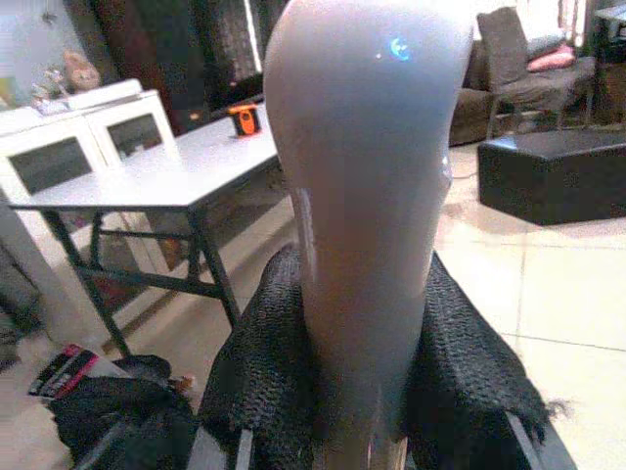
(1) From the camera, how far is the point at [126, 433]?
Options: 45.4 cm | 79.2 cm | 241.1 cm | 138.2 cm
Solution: 79.2 cm
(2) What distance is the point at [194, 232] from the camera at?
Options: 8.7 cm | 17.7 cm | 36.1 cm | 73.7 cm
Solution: 73.7 cm
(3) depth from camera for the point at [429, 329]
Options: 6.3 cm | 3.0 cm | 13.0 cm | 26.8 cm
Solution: 6.3 cm
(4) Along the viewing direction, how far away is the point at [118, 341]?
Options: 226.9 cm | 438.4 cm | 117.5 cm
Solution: 117.5 cm
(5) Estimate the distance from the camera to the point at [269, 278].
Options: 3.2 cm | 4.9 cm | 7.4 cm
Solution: 7.4 cm
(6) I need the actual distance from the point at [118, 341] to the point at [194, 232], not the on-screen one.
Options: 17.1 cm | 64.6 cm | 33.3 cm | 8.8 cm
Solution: 64.6 cm
